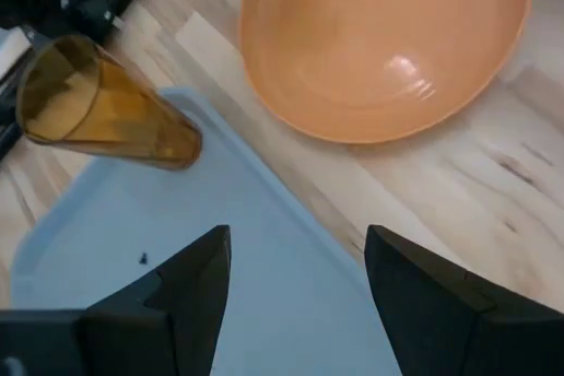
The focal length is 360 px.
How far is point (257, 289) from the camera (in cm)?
34.5
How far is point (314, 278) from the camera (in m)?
0.327
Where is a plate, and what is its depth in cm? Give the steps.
Pixel: (372, 55)
Edge pixels: (245, 62), (504, 62)
Size in the image = 504 - 245 = 259 px
Real size ≈ 23.4 cm
Distance from the camera = focal length · real size / size in the image = 360 · 23.4 / 259 = 32.5 cm
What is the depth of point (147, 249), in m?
0.405
